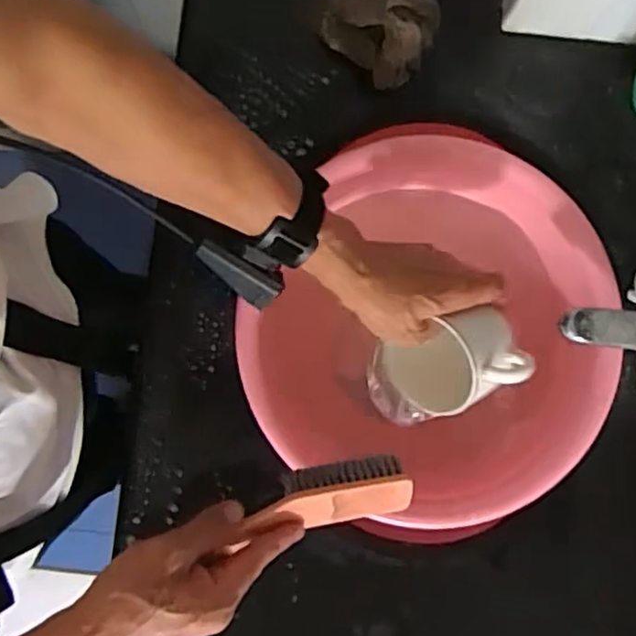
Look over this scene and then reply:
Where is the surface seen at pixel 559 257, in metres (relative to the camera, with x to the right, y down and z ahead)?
(0.227, -0.058, 0.627)

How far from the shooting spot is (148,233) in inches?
23.40

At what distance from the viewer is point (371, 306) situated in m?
0.482

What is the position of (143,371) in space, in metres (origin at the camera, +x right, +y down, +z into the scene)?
(-0.157, 0.048, 0.602)

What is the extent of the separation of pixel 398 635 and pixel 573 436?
22.7 centimetres

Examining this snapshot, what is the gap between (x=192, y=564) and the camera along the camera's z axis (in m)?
0.444

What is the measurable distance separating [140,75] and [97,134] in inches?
1.91

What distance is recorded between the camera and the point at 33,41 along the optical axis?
306mm

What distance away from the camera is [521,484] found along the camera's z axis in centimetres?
59.3

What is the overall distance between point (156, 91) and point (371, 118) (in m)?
0.314

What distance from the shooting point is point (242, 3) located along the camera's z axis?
62.1 cm

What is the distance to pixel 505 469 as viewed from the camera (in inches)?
23.88

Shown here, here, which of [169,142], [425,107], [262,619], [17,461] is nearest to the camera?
[169,142]

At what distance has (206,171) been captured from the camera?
398 millimetres

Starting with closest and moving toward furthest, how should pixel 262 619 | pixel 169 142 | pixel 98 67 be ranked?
pixel 98 67, pixel 169 142, pixel 262 619

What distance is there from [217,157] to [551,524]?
44.4cm

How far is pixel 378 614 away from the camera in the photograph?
570 mm

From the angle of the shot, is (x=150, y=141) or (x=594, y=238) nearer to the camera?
(x=150, y=141)

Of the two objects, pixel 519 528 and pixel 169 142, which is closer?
pixel 169 142

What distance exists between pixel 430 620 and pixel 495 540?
9.1 centimetres

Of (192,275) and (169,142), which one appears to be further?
(192,275)

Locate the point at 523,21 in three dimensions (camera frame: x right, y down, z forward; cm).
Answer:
(19.5, -28.1, 62.0)

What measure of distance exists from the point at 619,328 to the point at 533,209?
0.143 metres
